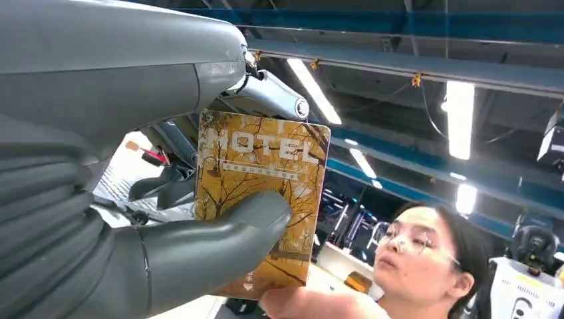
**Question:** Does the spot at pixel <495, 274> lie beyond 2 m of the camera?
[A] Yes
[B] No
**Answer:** [B] No

